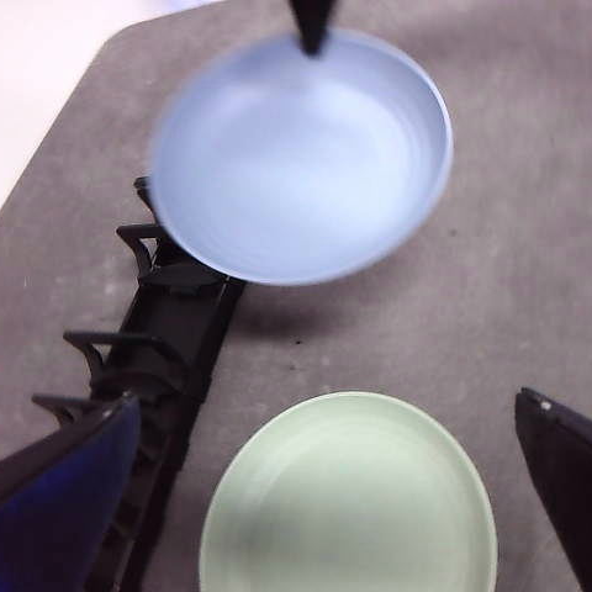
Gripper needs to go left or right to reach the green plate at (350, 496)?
Right.
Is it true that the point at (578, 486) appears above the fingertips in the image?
No.
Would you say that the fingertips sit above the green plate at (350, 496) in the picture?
Yes.
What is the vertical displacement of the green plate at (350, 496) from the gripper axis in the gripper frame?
Down: 19.8 cm.
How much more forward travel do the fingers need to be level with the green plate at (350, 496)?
Around 20.5 cm.
